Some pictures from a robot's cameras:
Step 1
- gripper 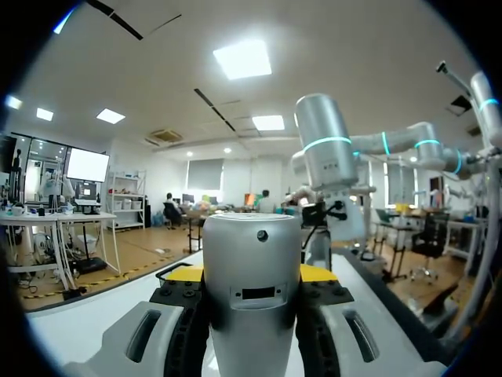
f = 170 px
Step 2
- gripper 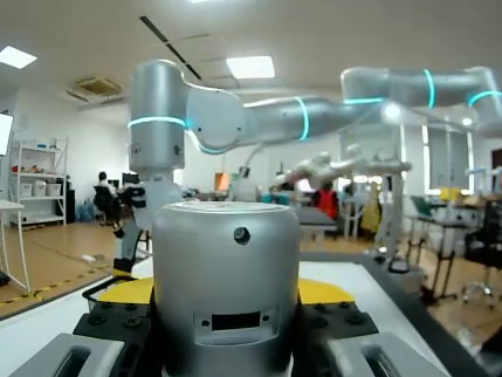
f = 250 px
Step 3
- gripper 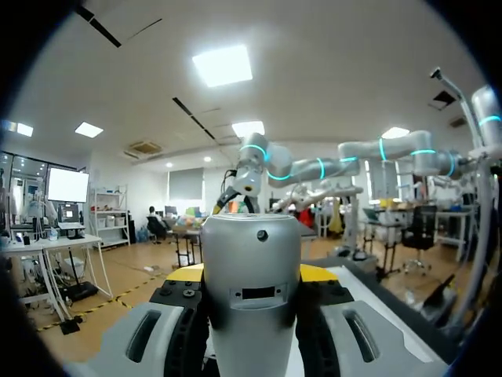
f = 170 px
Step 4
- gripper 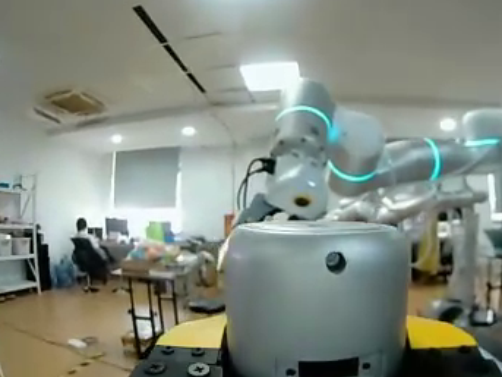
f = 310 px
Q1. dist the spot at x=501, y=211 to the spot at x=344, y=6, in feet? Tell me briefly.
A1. 13.7 feet

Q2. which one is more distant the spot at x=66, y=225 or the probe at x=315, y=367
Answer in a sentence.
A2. It's the spot at x=66, y=225.

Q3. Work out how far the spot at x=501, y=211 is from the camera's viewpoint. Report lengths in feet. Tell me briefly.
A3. 12.4 feet.

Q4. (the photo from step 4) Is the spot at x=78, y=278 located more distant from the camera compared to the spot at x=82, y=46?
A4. Yep.

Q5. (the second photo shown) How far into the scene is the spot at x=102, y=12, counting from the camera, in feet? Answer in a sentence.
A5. It's roughly 5.4 feet from the lens.

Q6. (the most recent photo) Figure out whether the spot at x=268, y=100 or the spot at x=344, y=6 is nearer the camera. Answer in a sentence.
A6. The spot at x=344, y=6 is closer.

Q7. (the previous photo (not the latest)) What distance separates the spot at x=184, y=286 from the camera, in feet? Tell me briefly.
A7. Depth: 0.2 feet.

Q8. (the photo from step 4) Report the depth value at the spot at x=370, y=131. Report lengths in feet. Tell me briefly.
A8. Close to 1.8 feet.

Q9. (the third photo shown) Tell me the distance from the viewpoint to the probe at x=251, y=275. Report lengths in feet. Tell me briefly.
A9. 0.2 feet, roughly.

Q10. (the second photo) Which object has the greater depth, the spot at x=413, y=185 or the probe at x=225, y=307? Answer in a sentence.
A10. The more distant is the spot at x=413, y=185.

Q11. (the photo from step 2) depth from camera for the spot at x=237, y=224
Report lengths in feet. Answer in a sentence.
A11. It's 0.2 feet away.

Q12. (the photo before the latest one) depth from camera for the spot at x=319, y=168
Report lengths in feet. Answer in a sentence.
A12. The camera is 2.2 feet from the spot at x=319, y=168.

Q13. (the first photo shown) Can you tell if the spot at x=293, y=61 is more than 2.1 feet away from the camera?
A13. Yep.

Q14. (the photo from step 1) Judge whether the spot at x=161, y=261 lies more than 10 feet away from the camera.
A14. Nope.

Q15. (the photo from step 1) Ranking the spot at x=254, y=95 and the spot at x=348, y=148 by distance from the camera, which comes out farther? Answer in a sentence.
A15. That would be the spot at x=254, y=95.

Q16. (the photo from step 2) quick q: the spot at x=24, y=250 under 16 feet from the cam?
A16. Yep.

